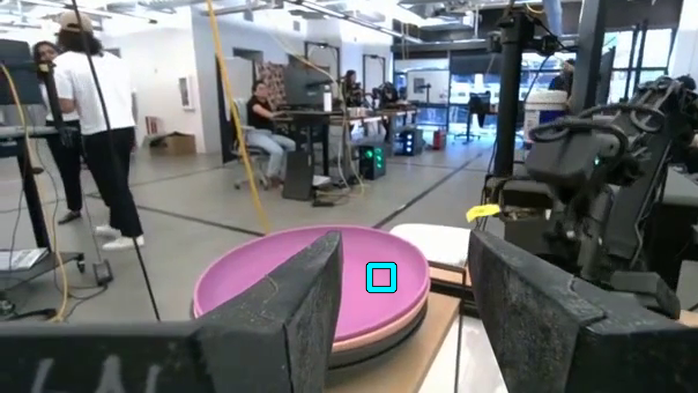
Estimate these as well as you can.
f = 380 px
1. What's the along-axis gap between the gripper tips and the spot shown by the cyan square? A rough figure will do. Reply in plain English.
The spot shown by the cyan square is 193 mm ahead.
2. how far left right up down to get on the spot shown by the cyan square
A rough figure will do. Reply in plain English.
Slide 3 mm left and 136 mm down.
